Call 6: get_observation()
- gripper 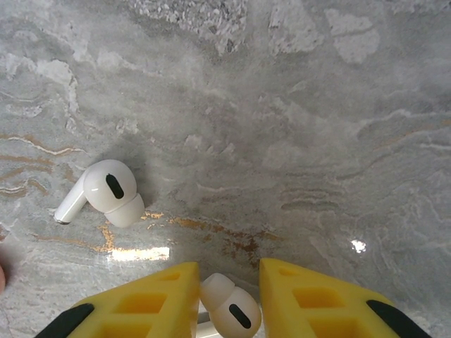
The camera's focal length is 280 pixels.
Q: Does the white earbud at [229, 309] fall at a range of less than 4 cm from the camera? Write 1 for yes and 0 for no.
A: 0
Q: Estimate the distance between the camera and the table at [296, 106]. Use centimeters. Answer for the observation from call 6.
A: About 8.1 cm.
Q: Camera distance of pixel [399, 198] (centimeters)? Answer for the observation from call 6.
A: About 8.3 cm.
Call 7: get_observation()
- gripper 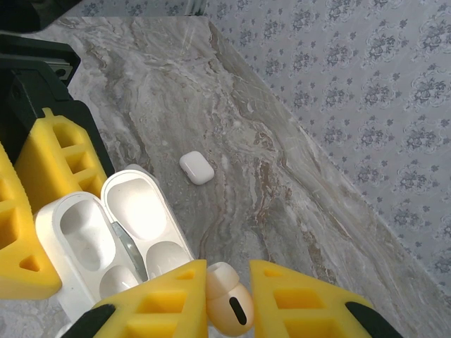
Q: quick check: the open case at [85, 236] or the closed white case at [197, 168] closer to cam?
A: The open case.
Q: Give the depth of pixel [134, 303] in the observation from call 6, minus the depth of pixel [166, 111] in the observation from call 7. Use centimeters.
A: -45.5 cm.
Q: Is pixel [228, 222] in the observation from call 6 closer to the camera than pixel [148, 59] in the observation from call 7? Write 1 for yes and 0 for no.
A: 1
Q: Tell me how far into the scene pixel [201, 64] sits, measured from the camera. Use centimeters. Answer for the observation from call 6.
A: About 8.3 cm.
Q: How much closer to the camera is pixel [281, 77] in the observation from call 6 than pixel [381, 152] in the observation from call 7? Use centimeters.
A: 48.9 cm.
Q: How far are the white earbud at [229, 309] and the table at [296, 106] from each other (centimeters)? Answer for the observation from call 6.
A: About 6.5 cm.
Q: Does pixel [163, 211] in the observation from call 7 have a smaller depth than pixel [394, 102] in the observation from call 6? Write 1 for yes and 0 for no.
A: 0
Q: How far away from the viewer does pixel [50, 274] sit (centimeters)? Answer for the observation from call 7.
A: About 9.4 cm.
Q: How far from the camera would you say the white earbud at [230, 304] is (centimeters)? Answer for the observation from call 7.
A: About 8.3 cm.
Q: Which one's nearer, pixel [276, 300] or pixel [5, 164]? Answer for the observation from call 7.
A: Pixel [276, 300].
